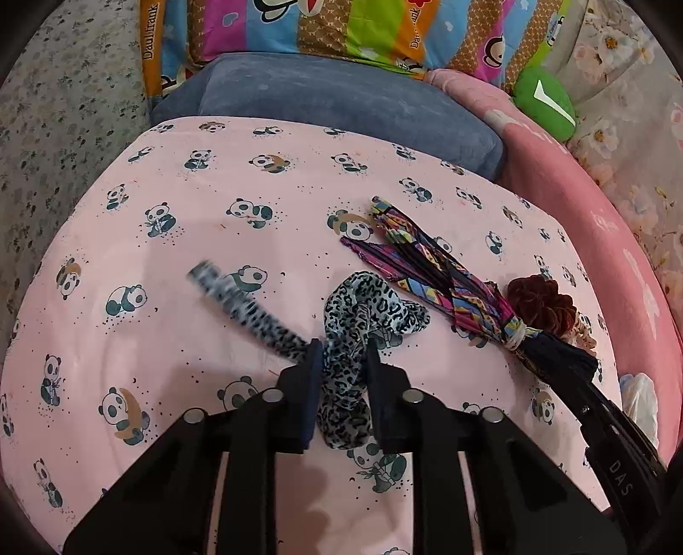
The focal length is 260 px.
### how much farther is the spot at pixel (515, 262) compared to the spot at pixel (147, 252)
8.1 centimetres.

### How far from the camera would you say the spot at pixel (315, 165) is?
23.3 centimetres.

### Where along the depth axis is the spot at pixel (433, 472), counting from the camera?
4.6 centimetres.

